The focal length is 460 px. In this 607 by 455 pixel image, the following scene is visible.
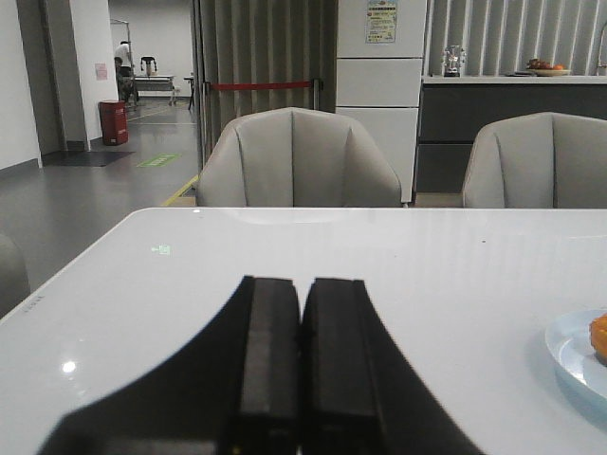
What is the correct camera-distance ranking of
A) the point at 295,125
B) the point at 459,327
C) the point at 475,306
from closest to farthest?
the point at 459,327 < the point at 475,306 < the point at 295,125

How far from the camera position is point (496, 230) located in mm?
775

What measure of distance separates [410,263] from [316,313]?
22.87 inches

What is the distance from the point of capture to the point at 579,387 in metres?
0.382

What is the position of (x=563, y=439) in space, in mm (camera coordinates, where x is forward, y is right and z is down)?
(348, 193, 174)

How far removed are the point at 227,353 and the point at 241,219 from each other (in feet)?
2.540

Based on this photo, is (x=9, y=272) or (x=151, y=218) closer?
(x=9, y=272)

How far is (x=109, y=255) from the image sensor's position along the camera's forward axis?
2.288 feet

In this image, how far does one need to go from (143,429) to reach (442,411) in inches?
1.73

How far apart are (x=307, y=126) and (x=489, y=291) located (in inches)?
27.22

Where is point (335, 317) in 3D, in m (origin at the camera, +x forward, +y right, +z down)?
(0.097, 0.006, 0.023)

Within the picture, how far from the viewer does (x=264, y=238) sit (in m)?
0.759

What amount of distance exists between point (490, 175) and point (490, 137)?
0.090 meters

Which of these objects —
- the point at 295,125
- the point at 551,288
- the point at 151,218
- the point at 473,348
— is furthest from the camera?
the point at 295,125

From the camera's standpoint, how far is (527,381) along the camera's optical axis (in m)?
0.412

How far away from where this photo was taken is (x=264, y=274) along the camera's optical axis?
62.2 cm

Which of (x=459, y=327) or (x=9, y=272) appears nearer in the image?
(x=459, y=327)

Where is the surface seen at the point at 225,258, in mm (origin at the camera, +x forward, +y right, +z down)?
(681, -116, 76)

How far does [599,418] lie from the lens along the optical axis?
367mm

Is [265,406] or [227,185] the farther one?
[227,185]

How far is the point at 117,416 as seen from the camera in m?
0.064

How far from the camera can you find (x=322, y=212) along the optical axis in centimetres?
87.9

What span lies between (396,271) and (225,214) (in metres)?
0.378
